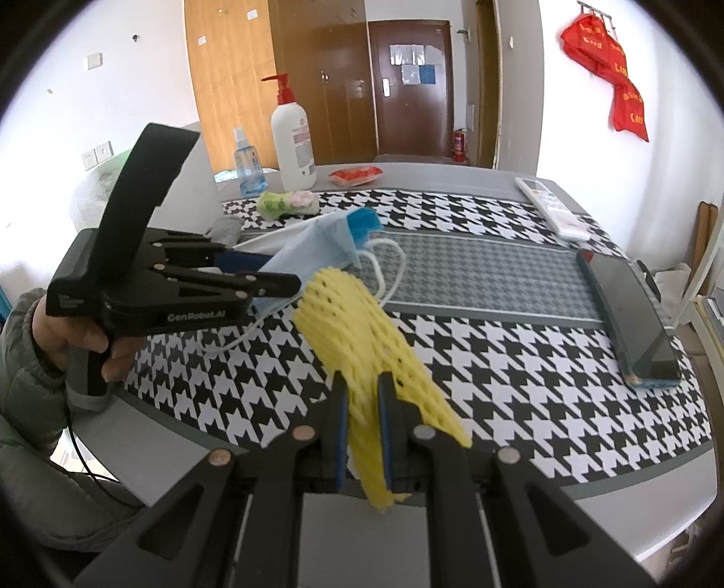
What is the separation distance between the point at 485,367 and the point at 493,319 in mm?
43

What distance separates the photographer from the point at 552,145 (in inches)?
33.96

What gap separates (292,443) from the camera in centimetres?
6.8

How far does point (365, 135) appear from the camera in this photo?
275.3 centimetres

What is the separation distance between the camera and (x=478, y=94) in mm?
1899

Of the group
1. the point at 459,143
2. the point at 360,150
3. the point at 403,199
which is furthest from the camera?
the point at 459,143

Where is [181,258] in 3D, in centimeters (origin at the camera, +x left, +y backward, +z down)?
(13.4, -17.1, -3.6)

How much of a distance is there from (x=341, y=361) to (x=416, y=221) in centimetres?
22.1

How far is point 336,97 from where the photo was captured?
5.817ft

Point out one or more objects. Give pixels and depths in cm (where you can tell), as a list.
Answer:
- yellow foam net sleeve (358, 326)
- mask (317, 249): 21.3 cm

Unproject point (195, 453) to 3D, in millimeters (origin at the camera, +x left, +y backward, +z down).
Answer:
(98, -124, 86)

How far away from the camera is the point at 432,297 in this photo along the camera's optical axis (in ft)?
0.66

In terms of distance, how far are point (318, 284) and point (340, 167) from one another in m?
0.43

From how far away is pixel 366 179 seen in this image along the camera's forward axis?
0.37 m

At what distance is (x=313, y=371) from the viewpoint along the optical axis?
0.540ft

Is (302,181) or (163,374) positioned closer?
(163,374)

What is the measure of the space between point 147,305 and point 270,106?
4.979 ft

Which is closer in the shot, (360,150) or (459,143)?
(360,150)
